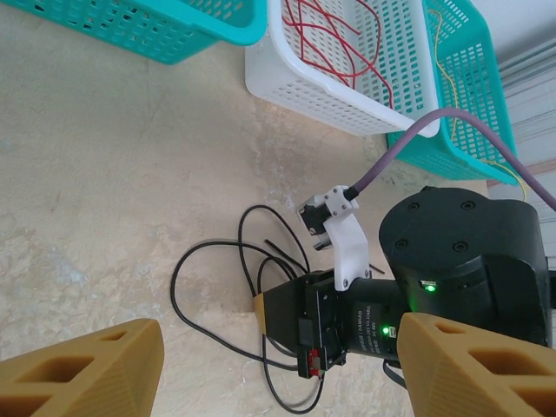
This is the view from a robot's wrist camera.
Does the teal basket at (165, 30) appear to the right of the jaws?
1. Yes
2. No
=> 2.
Horizontal direction for moving the teal basket at (165, 30) to the white basket at (279, 77)? (left/right)
1. left
2. right
=> 2.
If the gripper has to avoid the white basket at (279, 77), which way should it move vertically in the image, up or down?
1. up
2. down
=> 2.
